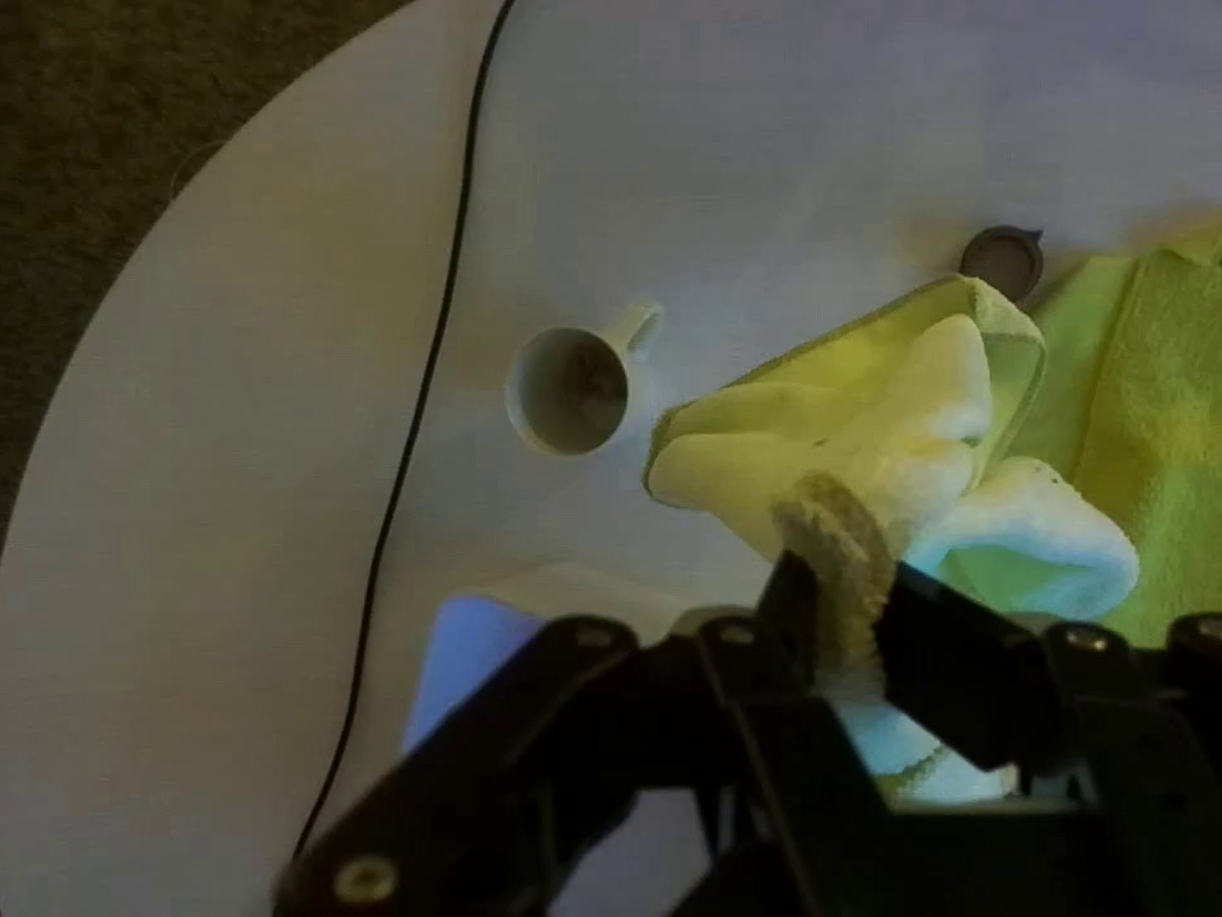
The cup near [577, 390] is roughly 9.0 cm across.
The real-world distance between the yellow-green cloth near [1216, 333] and the cup near [577, 390] is approximately 39.2 cm.
